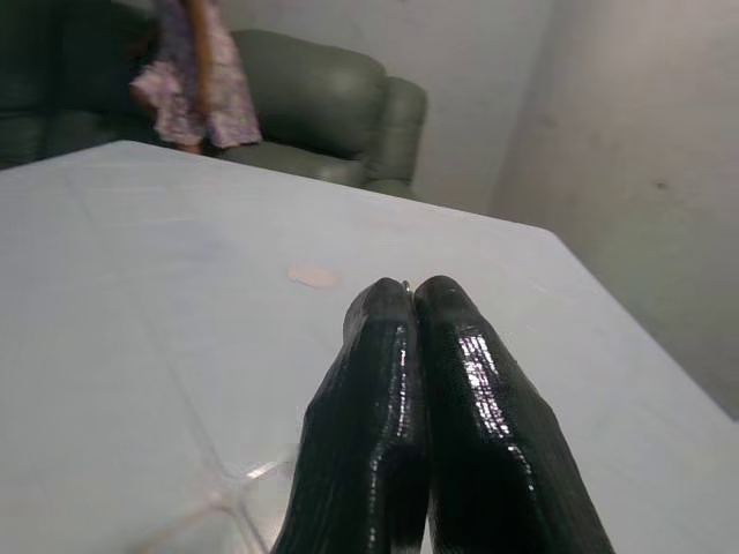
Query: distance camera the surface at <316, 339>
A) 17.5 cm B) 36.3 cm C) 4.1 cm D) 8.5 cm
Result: B)
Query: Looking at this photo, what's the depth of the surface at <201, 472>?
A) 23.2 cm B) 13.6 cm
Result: A)
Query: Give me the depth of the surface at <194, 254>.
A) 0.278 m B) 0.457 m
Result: B)
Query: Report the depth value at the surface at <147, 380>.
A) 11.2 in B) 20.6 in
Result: A)
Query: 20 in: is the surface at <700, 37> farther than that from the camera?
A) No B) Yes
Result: B)
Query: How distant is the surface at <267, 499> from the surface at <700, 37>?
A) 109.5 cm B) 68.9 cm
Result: A)
